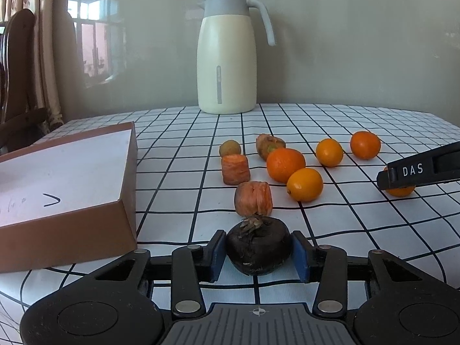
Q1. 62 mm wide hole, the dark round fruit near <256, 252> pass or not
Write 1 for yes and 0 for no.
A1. 1

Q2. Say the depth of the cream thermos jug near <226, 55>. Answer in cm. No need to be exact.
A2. Somewhere near 44 cm.

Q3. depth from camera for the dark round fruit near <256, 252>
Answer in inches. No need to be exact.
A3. It's roughly 5 in from the lens.

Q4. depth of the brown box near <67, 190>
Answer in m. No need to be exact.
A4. Close to 0.23 m.

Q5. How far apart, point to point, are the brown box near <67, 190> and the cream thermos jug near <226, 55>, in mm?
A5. About 378 mm.

